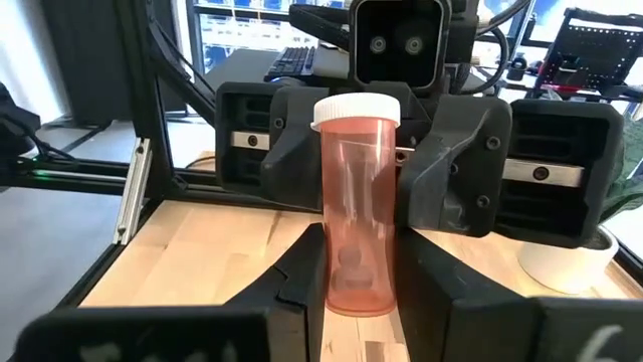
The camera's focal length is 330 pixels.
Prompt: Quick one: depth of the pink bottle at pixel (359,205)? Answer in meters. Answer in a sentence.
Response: I'd estimate 0.092 m.

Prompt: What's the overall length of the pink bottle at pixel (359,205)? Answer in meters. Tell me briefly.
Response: Roughly 0.063 m.

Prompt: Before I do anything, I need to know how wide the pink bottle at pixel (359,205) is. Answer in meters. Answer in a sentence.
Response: I'd estimate 0.021 m.

